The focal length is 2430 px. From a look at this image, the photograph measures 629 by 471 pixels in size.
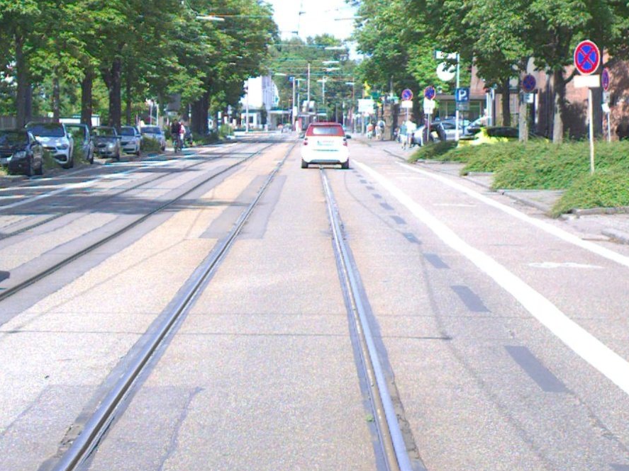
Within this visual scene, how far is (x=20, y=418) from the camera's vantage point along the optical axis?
487 inches

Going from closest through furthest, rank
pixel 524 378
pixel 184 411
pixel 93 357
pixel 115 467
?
pixel 115 467 → pixel 184 411 → pixel 524 378 → pixel 93 357

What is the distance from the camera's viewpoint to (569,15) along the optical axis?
79.4 meters

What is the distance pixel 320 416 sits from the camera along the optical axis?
12571 millimetres

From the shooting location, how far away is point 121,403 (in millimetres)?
13016

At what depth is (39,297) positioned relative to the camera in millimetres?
20872

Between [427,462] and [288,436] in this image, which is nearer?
[427,462]

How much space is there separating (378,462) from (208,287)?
11411 millimetres

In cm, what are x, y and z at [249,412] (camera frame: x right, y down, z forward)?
(-34, 91, 1266)

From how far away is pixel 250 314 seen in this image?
1926cm

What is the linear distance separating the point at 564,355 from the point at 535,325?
245 centimetres

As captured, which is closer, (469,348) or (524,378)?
(524,378)

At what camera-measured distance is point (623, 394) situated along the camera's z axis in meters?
13.8

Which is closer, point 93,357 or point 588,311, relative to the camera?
point 93,357

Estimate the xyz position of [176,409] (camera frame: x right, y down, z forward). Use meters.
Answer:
(-0.73, 0.91, 12.80)

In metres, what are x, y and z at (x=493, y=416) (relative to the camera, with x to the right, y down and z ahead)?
(0.92, 0.93, 12.64)

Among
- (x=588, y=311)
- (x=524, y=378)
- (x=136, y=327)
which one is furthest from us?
(x=588, y=311)

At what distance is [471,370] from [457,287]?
731cm

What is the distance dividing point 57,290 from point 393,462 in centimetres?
1132

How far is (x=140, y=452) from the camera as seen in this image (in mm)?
11328

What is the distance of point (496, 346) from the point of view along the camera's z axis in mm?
16800

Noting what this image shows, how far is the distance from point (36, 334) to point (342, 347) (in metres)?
2.33

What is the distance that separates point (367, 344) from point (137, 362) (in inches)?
81.6
